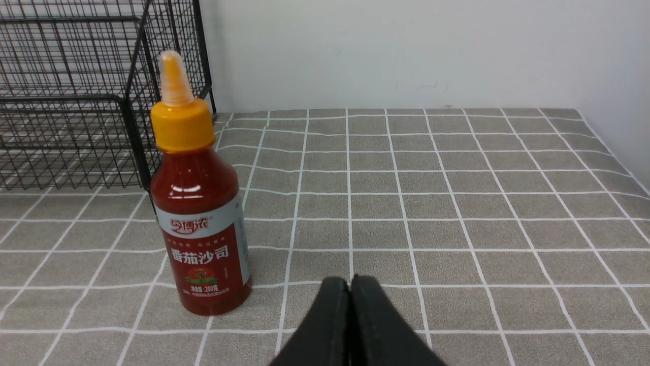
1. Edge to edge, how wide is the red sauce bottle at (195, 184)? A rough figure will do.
5 centimetres
